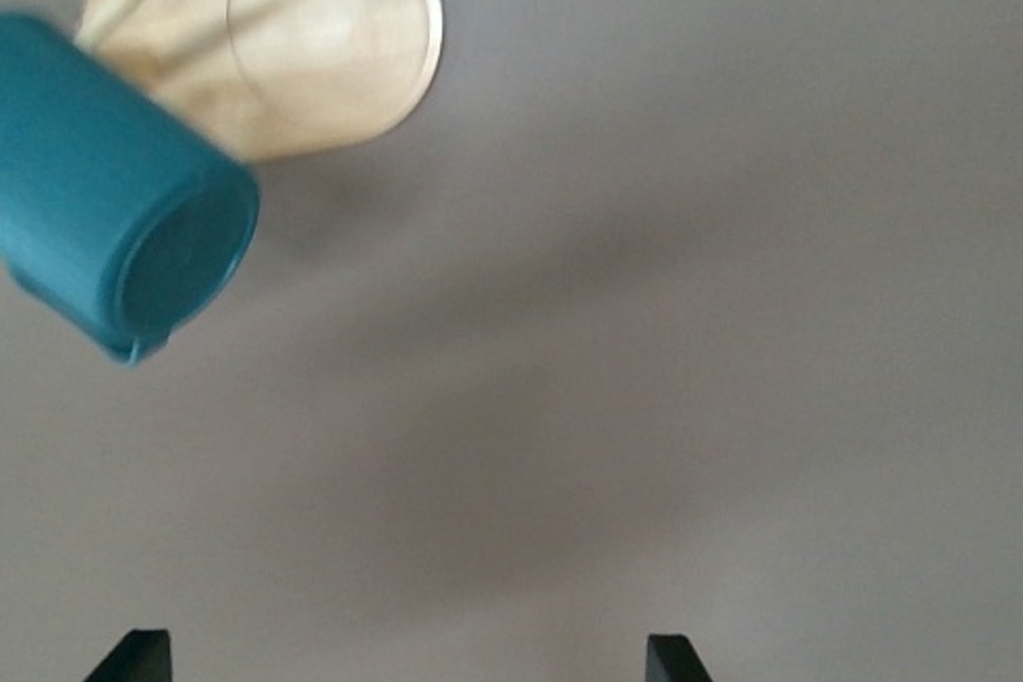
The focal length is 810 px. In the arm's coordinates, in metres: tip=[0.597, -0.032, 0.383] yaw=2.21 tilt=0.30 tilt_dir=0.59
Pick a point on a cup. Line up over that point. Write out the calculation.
Cup: at (69, 181)
Spot straight below the gripper: (454, 213)
Gap right in the picture: about -0.109 m
Gap up in the picture: about 0.076 m
Picture right, in the arm's axes = (cos(yaw), sin(yaw)) = (cos(2.21), sin(2.21)) = (-0.597, 0.803)
Picture up, in the arm's axes = (-sin(yaw), cos(yaw)) = (-0.803, -0.597)
Move = gap right * picture right + gap up * picture up = -0.109 * (-0.597, 0.803) + 0.076 * (-0.803, -0.597) = (0.004, -0.133) m
Target = tip + move = (0.597, -0.032) + (0.004, -0.133) = (0.601, -0.165) m
Length of the move = sqrt(0.004^2 + (-0.133)^2) = 0.133 m
Lined up before moving (within 0.02 m)? 0.133 >= 0.02, so no
